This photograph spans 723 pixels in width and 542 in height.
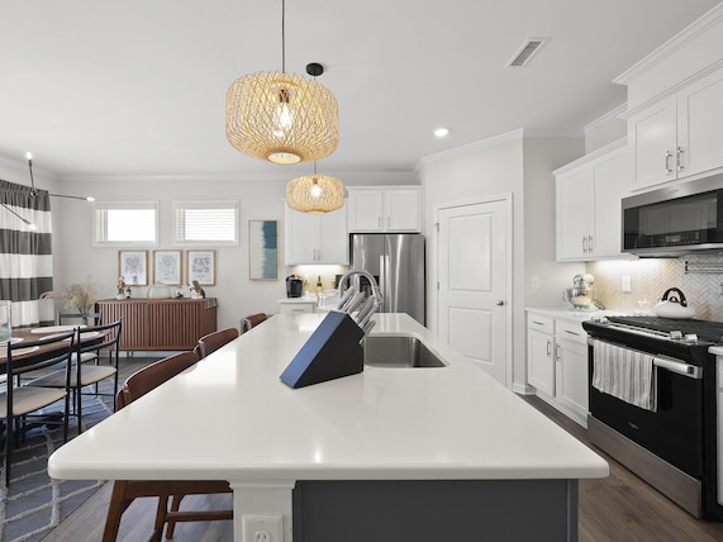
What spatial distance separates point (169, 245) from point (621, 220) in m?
5.26

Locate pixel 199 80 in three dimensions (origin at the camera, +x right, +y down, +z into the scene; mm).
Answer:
(-1175, -1376, 2637)

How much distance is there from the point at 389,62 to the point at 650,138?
1757 millimetres

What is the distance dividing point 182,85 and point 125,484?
2.67 metres

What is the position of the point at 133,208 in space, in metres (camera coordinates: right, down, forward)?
(-3.29, -0.90, 5.21)

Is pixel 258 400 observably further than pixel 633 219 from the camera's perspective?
No

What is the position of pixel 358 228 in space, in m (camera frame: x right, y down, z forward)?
(-0.04, -0.56, 4.92)

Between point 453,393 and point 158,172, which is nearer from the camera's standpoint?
point 453,393

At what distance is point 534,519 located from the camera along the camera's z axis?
2.45 feet

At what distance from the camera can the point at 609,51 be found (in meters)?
2.42

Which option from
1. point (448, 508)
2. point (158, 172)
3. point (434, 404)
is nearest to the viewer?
point (448, 508)

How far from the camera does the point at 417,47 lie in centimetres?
233

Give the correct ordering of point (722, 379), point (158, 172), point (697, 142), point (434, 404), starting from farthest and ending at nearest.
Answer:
1. point (158, 172)
2. point (697, 142)
3. point (722, 379)
4. point (434, 404)

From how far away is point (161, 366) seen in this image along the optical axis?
1331 millimetres

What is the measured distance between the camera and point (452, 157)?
4.34 metres

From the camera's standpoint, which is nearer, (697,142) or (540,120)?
(697,142)

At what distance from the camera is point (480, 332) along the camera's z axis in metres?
4.07

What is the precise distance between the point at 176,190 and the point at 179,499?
14.9 feet

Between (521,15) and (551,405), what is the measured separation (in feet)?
10.1

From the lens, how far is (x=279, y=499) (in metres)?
0.69

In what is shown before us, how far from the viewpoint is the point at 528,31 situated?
2.21m

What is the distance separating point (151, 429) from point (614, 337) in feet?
8.39

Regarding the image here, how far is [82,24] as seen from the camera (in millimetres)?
2009
